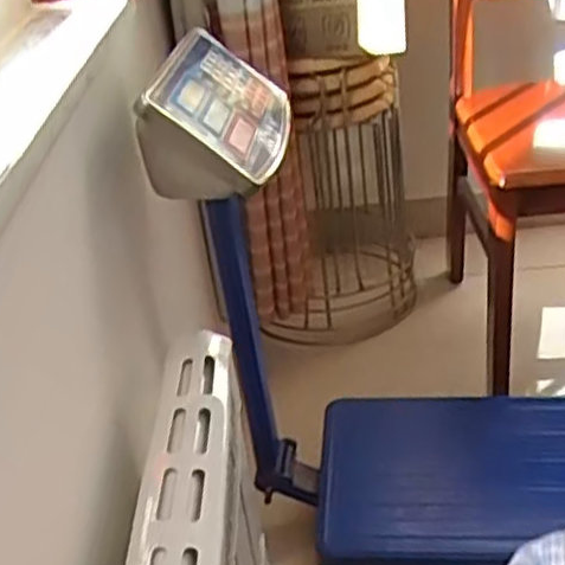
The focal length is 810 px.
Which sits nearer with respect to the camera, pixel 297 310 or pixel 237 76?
pixel 237 76

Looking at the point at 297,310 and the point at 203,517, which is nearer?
the point at 203,517

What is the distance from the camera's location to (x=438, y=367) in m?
1.534

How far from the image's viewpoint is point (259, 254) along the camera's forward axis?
1282 mm

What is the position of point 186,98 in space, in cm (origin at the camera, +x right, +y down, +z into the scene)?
(-9.4, -18.0, 78.8)

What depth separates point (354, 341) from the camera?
1.491m

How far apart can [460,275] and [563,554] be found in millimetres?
1303

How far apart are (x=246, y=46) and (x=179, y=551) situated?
0.765 meters

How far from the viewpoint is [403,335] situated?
1.514 m

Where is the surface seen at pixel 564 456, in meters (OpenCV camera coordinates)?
(0.379, 0.234, 1.082)

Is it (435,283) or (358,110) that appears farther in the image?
(435,283)

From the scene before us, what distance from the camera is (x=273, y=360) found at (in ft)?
4.820

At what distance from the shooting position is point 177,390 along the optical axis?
655 mm

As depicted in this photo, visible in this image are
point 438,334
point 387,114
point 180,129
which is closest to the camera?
point 180,129

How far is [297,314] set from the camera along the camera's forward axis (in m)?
1.416

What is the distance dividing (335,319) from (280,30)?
0.542m

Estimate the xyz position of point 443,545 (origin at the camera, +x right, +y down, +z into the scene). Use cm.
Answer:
(19.7, 32.1, 98.3)

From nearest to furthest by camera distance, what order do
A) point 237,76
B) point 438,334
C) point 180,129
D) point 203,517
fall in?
point 203,517 < point 180,129 < point 237,76 < point 438,334

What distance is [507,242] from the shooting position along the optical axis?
3.736 feet

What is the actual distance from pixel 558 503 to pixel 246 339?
1.476 feet

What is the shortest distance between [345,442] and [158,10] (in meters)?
0.642

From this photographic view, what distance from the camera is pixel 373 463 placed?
1.070m

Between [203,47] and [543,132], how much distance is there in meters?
0.955
